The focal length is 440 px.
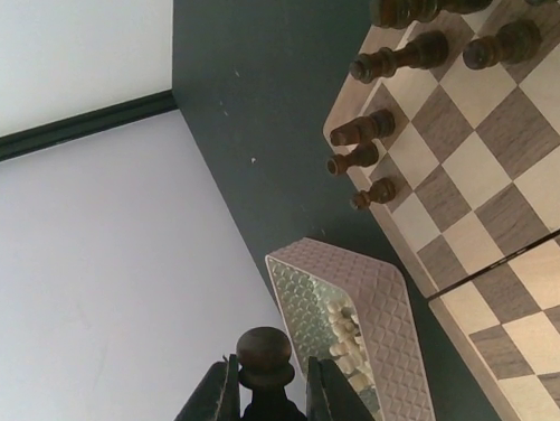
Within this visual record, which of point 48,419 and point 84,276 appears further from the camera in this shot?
point 84,276

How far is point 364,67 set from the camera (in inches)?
7.78

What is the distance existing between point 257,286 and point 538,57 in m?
0.64

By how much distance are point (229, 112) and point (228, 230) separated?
0.926 feet

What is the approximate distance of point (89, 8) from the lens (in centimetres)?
60.5

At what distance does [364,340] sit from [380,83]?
7.59 inches

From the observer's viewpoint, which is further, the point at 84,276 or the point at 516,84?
the point at 84,276

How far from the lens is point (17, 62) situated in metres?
0.62

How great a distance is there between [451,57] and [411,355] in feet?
0.81

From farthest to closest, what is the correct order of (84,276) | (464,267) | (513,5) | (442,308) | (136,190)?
(136,190)
(84,276)
(442,308)
(464,267)
(513,5)

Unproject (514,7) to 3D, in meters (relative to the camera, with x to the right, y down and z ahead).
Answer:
(0.091, -0.079, 0.177)

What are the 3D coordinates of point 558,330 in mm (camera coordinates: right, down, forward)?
(131, 57, 208)

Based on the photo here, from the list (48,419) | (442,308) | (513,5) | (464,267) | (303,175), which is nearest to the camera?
(513,5)

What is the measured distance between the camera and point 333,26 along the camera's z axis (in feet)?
1.05

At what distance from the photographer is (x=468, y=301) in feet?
0.84

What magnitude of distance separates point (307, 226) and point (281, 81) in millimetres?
154

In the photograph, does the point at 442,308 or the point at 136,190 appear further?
the point at 136,190

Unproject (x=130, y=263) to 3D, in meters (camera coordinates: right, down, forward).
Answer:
(-0.257, 0.091, 0.735)

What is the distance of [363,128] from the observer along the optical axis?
9.98 inches

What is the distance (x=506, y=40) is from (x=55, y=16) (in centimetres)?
60.7

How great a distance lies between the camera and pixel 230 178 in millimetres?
667

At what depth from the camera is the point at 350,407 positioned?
0.07 meters

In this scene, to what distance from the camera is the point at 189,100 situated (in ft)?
2.37
